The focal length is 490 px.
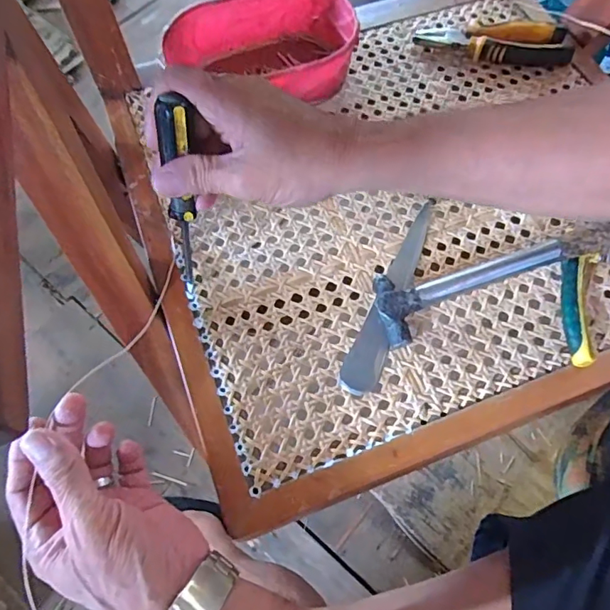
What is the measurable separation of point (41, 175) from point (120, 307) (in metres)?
0.119

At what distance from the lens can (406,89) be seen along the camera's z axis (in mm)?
509

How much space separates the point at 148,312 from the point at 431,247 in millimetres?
249

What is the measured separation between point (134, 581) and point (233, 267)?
24.4 cm

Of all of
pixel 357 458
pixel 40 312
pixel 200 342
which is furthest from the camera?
pixel 40 312

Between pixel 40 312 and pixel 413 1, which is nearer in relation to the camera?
pixel 413 1

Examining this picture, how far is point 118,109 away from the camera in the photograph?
1.633ft

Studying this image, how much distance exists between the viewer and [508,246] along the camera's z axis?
1.397ft

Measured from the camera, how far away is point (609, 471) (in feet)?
1.431

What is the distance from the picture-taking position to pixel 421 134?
285 mm

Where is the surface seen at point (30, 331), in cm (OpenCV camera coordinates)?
(-50.8, 4.9, 89.6)

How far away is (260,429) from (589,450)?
30.8 centimetres

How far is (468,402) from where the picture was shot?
370 mm

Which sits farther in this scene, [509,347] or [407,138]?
[509,347]

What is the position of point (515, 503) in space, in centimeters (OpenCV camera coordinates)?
(33.2, 31.2, 76.4)

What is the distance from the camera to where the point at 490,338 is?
0.390m

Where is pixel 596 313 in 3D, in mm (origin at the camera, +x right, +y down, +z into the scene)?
(238, 7, 396)

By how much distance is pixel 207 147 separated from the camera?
0.339 meters

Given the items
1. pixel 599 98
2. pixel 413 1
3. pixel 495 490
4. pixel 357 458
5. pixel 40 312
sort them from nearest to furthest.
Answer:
pixel 599 98
pixel 357 458
pixel 413 1
pixel 495 490
pixel 40 312

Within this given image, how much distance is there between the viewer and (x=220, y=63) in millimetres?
515

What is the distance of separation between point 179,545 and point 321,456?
0.378ft

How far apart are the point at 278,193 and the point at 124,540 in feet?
0.704
